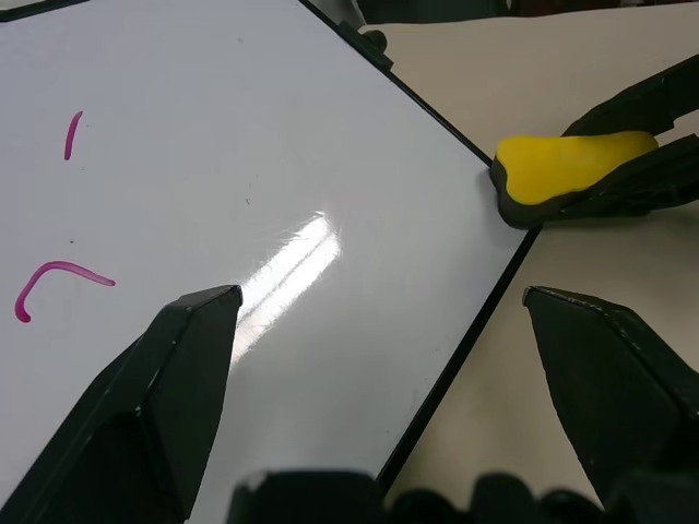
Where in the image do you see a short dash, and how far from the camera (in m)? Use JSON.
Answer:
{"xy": [72, 133], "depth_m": 0.141}

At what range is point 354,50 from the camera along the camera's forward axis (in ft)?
0.692

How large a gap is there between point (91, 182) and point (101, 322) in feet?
0.156

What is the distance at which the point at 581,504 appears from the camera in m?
0.069

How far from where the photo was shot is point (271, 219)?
15.3 centimetres

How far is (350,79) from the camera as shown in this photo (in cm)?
20.1

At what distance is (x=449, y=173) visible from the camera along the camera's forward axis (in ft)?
0.644

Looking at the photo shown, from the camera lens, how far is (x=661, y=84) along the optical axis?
17.8 centimetres

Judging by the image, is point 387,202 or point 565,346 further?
point 387,202

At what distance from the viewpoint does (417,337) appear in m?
0.152

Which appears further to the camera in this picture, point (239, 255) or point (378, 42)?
point (378, 42)

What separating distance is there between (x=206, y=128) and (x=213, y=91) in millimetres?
20

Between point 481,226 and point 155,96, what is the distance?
14.1cm

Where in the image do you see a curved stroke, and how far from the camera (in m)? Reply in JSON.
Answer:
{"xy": [56, 265], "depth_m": 0.122}

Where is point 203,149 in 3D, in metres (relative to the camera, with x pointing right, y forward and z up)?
(-0.053, 0.156, 0.042)

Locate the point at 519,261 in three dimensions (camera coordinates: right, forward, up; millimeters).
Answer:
(74, 189, 2)

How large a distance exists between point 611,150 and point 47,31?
0.234m

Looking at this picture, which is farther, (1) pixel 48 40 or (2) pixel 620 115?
(2) pixel 620 115

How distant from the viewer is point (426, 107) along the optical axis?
0.211 meters
